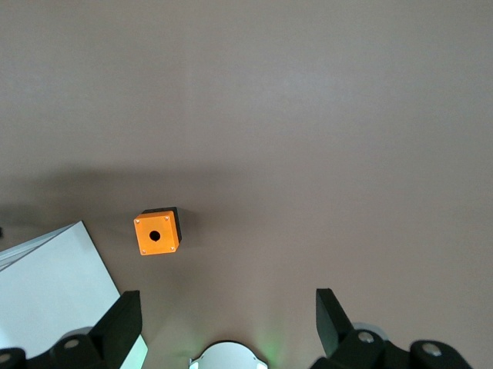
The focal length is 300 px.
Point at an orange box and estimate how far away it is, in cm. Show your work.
Pixel: (158, 232)
Opposite edges: (155, 209), (160, 253)
Span in the image = sqrt((160 - 155)**2 + (253 - 209)**2) = 44 px
Actual span ~ 8.8 cm
Depth = focal length * actual span / span in the image = 300 * 8.8 / 44 = 60.0 cm
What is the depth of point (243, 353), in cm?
69.5
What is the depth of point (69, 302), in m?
0.518
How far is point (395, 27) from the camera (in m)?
0.561
